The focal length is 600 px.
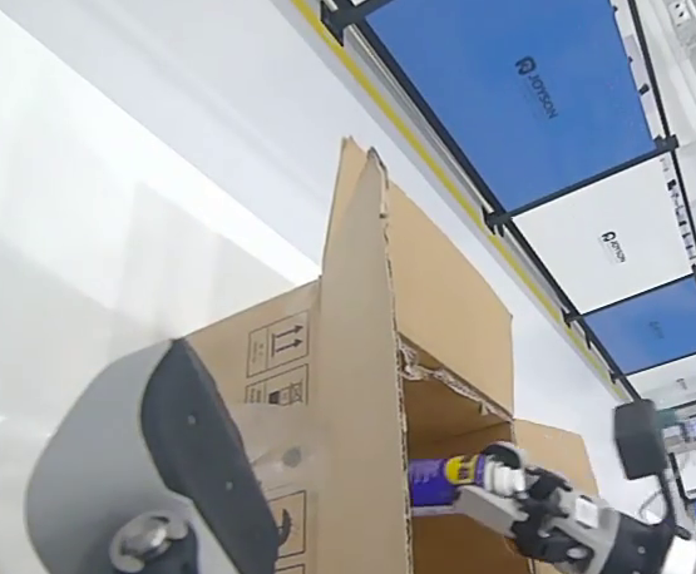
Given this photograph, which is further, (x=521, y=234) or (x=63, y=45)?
(x=521, y=234)

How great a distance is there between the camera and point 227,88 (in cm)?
185.5

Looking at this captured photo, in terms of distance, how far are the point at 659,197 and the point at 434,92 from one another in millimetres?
1460

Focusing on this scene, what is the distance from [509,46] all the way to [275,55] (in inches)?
41.47

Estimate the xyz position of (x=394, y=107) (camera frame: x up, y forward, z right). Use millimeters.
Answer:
(819, 2857, 219)

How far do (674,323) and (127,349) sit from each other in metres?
4.640

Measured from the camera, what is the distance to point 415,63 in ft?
8.864

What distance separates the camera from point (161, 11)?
1.727 meters

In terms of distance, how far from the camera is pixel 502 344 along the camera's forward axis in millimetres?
615

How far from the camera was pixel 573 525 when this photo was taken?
399 millimetres

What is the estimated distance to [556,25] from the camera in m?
2.484

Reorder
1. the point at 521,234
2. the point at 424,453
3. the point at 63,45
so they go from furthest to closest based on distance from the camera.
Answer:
the point at 521,234 → the point at 63,45 → the point at 424,453

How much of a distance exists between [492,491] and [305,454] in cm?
18.6

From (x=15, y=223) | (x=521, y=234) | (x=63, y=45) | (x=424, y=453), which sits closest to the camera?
(x=15, y=223)

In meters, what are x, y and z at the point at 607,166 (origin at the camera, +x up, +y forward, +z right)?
(0.666, 3.079, 1.371)

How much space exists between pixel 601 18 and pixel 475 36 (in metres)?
0.526

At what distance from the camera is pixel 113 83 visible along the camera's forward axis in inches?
58.91

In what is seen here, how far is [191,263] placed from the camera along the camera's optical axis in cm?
54.8

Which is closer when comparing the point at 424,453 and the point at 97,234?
the point at 97,234

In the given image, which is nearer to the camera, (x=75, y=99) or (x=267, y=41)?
(x=75, y=99)

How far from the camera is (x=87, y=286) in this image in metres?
0.458

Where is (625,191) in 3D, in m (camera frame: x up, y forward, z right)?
(0.562, 3.211, 1.542)

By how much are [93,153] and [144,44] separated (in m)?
1.254
